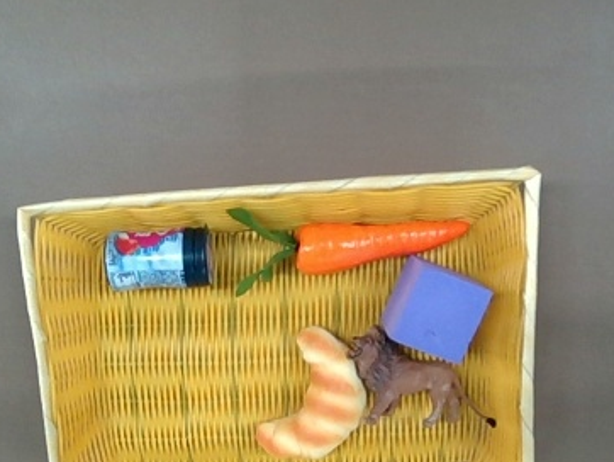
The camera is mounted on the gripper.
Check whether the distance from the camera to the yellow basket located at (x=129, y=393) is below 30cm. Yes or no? No
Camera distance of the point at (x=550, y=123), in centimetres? 54.5cm
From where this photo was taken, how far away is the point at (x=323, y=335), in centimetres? 54.5cm
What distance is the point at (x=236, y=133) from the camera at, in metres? 0.554m
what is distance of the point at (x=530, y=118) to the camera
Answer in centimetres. 54.6cm
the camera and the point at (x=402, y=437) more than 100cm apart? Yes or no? No
